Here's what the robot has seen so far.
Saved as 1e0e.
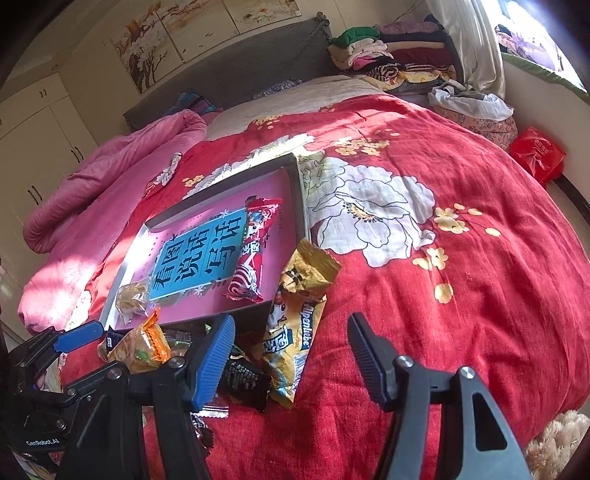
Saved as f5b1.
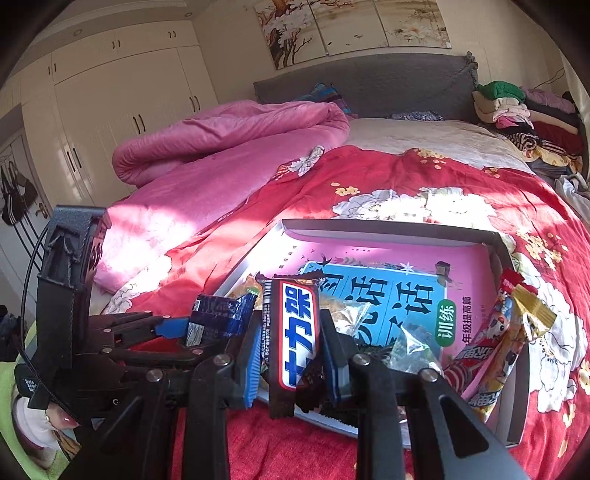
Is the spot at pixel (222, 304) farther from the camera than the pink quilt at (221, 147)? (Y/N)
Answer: N
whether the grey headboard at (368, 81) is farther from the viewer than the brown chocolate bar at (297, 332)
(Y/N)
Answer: Y
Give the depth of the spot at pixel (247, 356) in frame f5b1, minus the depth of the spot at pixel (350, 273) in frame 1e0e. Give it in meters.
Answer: -0.095 metres
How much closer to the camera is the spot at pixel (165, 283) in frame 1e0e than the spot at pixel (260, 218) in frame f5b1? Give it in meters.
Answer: 0.150 metres
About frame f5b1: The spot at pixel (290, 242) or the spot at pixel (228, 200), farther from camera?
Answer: the spot at pixel (228, 200)
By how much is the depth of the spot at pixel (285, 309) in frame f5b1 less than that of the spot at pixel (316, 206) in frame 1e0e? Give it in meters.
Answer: 0.131 metres
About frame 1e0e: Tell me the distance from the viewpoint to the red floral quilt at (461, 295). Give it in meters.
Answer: 0.131 metres
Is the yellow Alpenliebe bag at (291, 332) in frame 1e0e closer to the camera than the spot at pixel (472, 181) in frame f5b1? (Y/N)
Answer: Y
